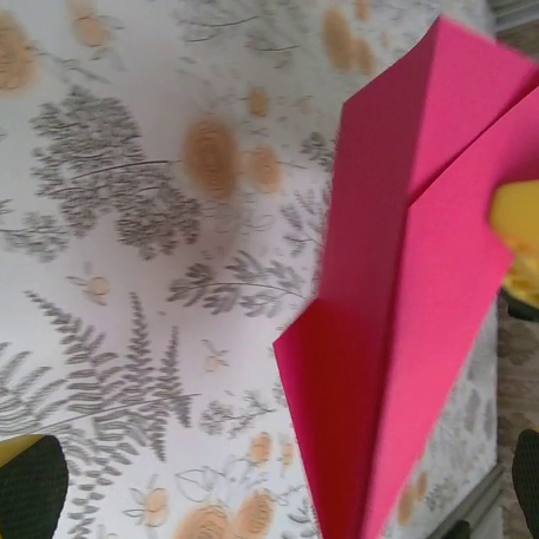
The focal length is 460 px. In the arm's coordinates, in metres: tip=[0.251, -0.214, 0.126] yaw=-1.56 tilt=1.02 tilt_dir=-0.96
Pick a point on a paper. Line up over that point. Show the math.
Paper: pixel (375, 353)
Spot straight below the gripper: (29, 393)
Error right in the image ≈ 0.054 m
Error up in the image ≈ 0.015 m
Image right, in the arm's axes = (cos(yaw), sin(yaw)) = (cos(-1.56), sin(-1.56)) = (0.011, -1.000)
Image up, in the arm's axes = (-sin(yaw), cos(yaw)) = (1.000, 0.011)
Move = error right × image right + error up × image up = 0.054 × (0.011, -1.000) + 0.015 × (1.000, 0.011) = (0.016, -0.054) m
Goal = tip + move = (0.251, -0.214) + (0.016, -0.054) = (0.267, -0.268) m
Distance to move = √(0.016² + (-0.054)²) = 0.056 m
Lined up already (within 0.02 m)? 0.056 ≥ 0.02, so no
